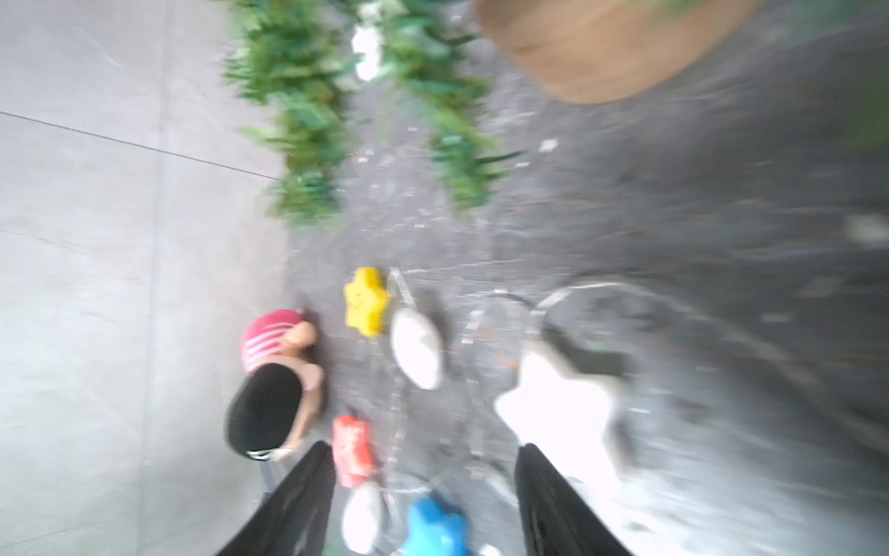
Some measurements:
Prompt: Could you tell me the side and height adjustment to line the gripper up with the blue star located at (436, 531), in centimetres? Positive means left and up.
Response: -0.4, -13.6

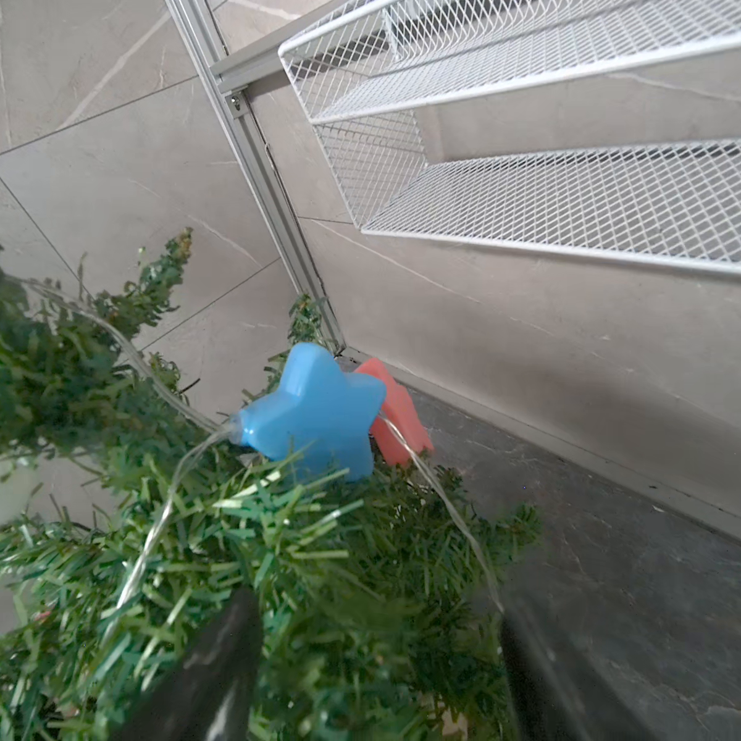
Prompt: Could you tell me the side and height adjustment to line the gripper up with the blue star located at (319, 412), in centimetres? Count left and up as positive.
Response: 2.5, 1.1

